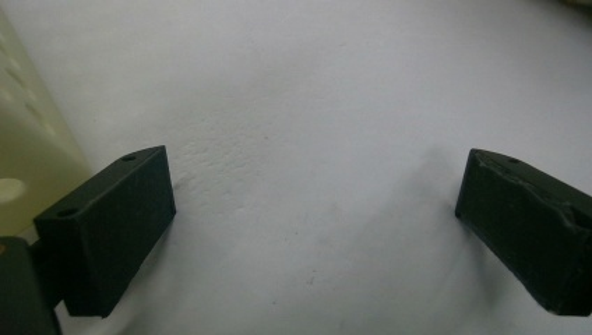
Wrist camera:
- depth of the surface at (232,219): 9.8 cm
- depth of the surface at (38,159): 7.8 cm
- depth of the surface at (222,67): 12.3 cm
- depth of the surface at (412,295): 9.1 cm
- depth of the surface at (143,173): 7.5 cm
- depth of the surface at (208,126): 11.2 cm
